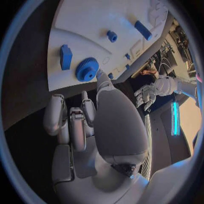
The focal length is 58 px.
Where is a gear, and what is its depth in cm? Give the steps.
Pixel: (86, 69)
Edges: (81, 81), (93, 57)
Span in pixels = √((93 - 81)² + (81 - 57)²) = 27 px
True span ≈ 5.6 cm
Distance from the camera = focal length · true span / span in pixels = 58 · 5.6 / 27 = 12.0 cm
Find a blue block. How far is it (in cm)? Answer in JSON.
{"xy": [65, 56], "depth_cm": 5.6}
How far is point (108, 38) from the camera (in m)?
0.07
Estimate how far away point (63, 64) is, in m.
0.06
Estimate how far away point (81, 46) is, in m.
0.07
